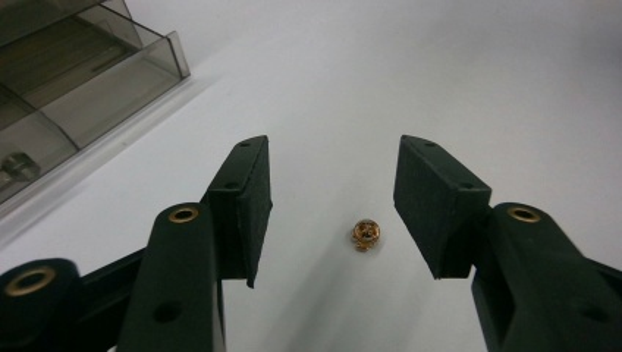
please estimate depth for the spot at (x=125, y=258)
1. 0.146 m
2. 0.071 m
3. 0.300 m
2
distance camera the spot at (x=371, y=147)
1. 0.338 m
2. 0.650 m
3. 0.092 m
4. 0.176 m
4
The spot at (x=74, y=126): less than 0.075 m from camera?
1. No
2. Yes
1
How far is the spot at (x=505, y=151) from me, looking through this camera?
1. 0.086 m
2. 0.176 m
2
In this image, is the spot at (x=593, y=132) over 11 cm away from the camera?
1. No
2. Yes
2
